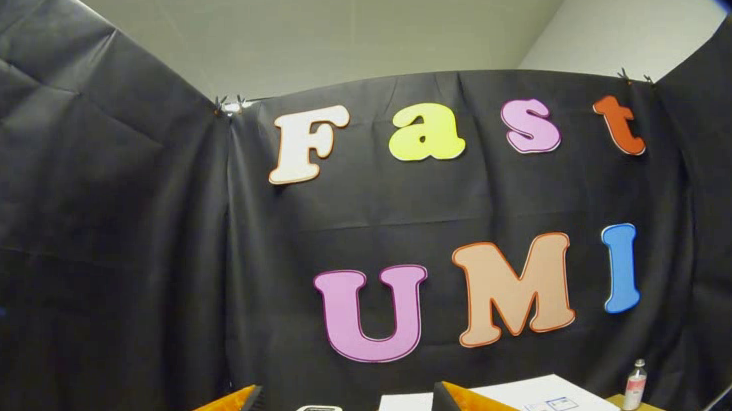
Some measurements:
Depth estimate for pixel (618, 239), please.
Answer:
72.2 centimeters
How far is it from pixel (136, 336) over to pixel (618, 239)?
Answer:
129.3 centimeters
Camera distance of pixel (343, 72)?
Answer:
247.8 centimeters
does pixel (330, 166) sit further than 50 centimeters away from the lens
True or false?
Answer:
true
